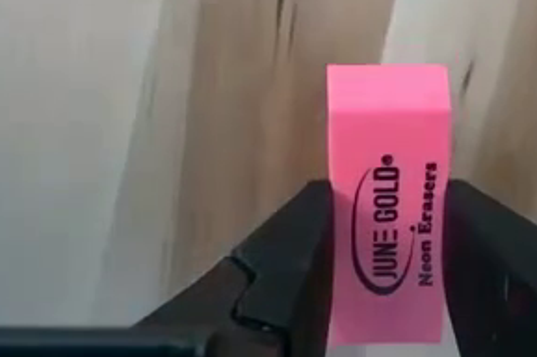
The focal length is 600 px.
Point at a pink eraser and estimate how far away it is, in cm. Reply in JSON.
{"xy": [387, 99], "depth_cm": 9.8}
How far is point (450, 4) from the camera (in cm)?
12.5
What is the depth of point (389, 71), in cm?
10.1
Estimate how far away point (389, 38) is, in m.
0.124
